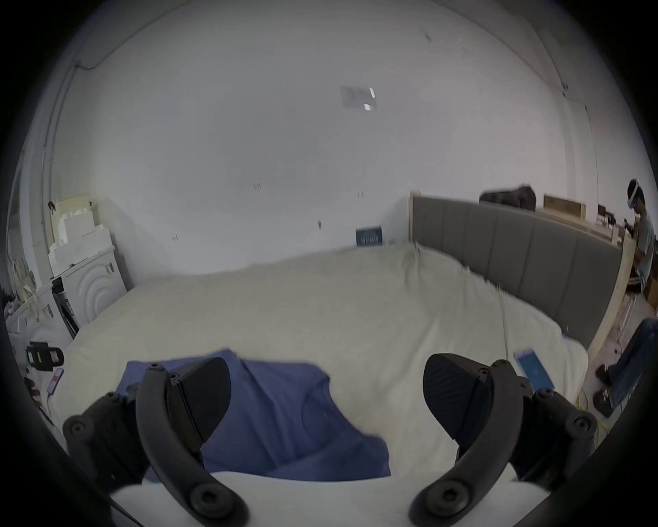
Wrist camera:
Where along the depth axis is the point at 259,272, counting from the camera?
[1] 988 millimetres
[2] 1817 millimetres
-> [1] 988 millimetres
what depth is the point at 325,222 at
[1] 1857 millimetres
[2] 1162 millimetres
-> [2] 1162 millimetres
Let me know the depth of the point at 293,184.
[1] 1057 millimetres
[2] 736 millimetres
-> [1] 1057 millimetres
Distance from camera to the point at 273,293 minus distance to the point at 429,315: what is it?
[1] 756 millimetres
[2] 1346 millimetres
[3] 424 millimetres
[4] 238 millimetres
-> [4] 238 millimetres
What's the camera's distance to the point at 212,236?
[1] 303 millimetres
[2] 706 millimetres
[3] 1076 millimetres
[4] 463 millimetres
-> [3] 1076 millimetres
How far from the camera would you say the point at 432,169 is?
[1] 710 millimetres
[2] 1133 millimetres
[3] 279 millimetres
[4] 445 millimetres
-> [2] 1133 millimetres
